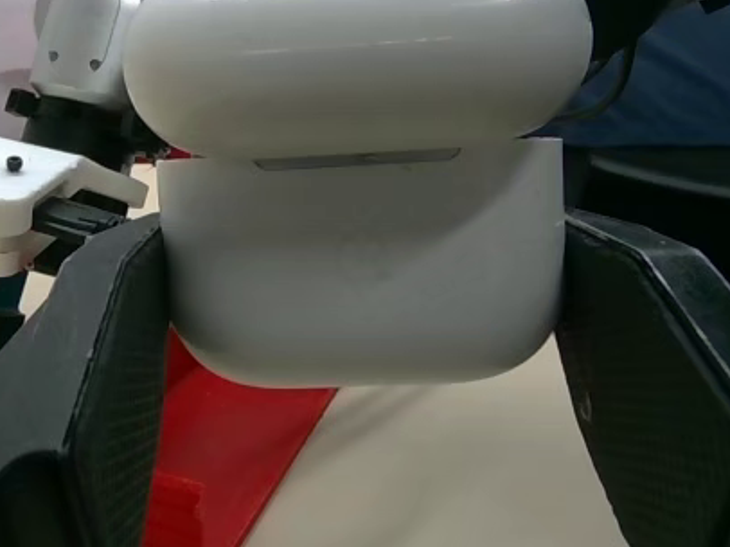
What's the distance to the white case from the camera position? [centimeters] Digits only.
8.6

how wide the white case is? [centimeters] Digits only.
2.8

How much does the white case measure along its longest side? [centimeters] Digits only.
5.0

